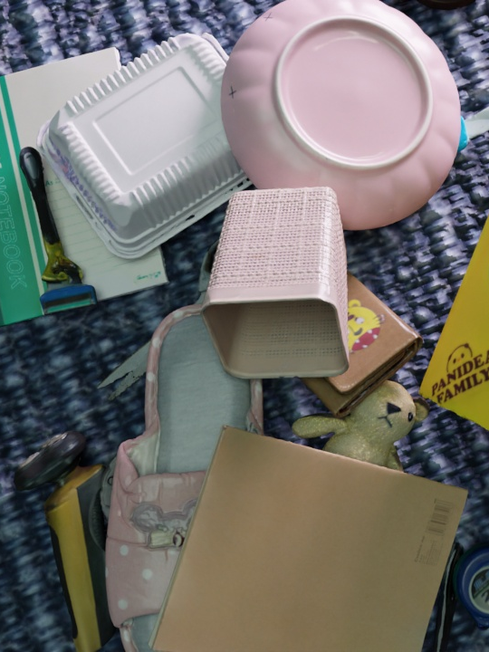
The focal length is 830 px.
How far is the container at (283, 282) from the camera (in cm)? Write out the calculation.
Edge pixels: (275, 188), (275, 378)
True size across the view ≈ 13.4 cm
Size in the image = 378 - 188 = 190 px
Distance from the camera = focal length · true size / size in the image = 830 · 13.4 / 190 = 58.5 cm
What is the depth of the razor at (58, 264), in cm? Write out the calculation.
Edge pixels: (33, 147), (60, 311)
True size across the view ≈ 13.3 cm
Size in the image = √((60 - 33)² + (311 - 147)²) = 166 px
Distance from the camera = focal length · true size / size in the image = 830 · 13.3 / 166 = 66.5 cm
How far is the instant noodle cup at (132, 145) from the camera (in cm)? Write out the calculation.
Edge pixels: (53, 170), (228, 56)
True size across the view ≈ 16.4 cm
Size in the image = √((228 - 53)² + (170 - 56)²) = 209 px
Distance from the camera = focal length · true size / size in the image = 830 · 16.4 / 209 = 65.1 cm
